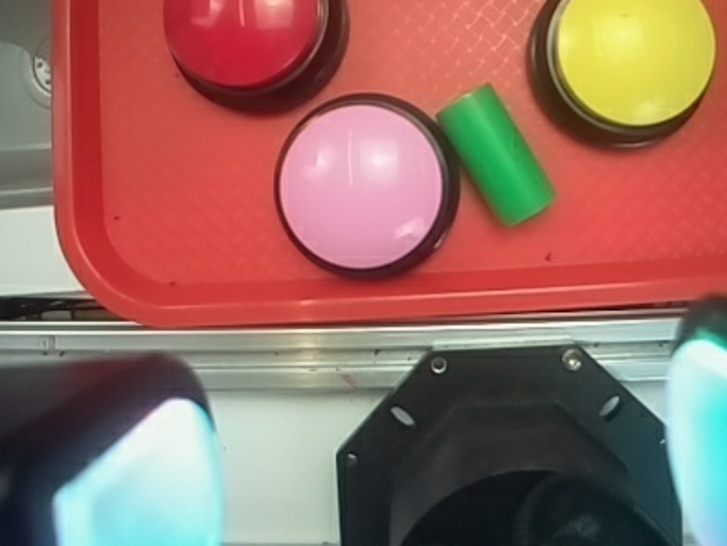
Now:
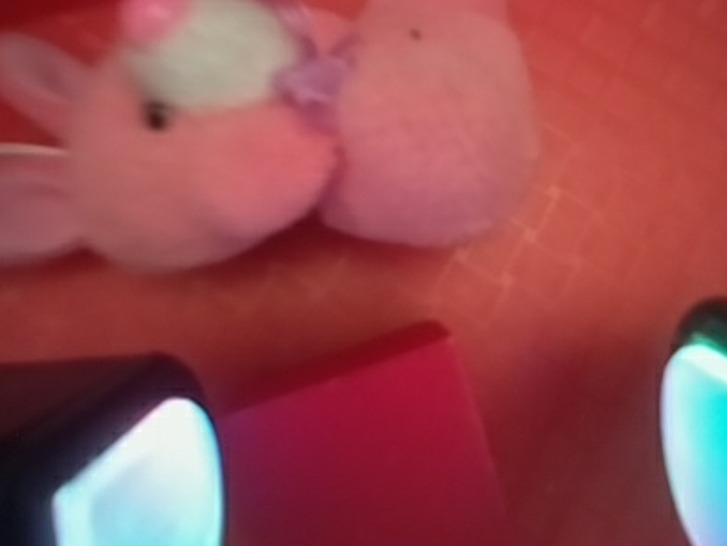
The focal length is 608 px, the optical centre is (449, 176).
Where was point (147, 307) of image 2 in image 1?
out of view
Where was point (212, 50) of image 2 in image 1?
out of view
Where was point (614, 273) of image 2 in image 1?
out of view
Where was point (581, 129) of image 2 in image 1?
out of view
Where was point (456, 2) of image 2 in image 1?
out of view
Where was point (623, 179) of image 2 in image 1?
out of view
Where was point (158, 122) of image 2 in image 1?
out of view
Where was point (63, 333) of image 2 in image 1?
out of view
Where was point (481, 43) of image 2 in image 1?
out of view
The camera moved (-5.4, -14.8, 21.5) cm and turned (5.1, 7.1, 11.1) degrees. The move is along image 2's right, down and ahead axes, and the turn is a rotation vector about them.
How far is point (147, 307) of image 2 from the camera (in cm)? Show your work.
In image 1: out of view, so can't triangulate
Depth ≈ 9.4 cm
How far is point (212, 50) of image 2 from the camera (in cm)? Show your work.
In image 1: out of view, so can't triangulate
Depth ≈ 6.5 cm
